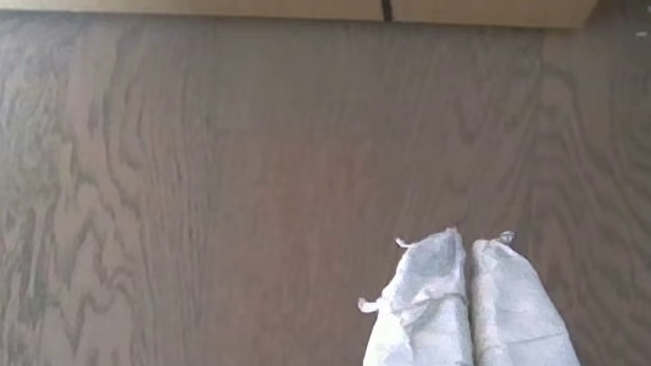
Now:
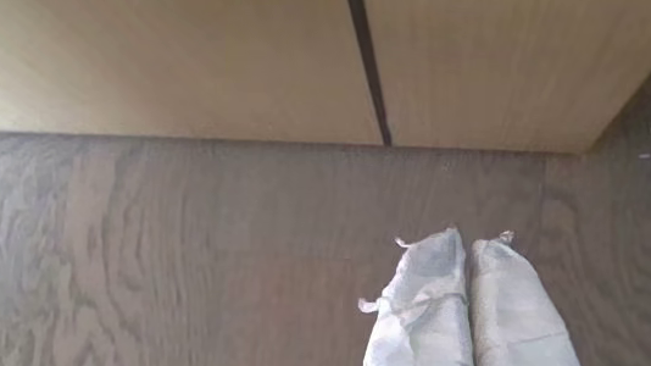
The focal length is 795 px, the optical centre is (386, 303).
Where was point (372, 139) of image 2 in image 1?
[373, 15]
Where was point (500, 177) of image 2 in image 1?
[498, 55]
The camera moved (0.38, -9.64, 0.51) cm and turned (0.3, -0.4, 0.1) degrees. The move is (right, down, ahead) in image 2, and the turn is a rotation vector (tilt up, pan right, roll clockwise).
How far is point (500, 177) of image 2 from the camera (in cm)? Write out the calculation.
In image 1: (498, 55)
Lens distortion: small
With the camera's turn undone = (498, 55) rotated by (-0.3, 0.4, -0.1) degrees = (503, 59)
Parallax in y = 59 − 177 = -118 px
Pixels from centre = 59 − 303 = -244 px
Depth = (focal length × move down − pixels from centre × move ahead) ÷ parallax = (795 × (-9.64) − (-244) × 0.51) ÷ (-118) = (-7663.8 − (-124.44)) ÷ (-118) = -7539.36 ÷ (-118) = 63.9 cm
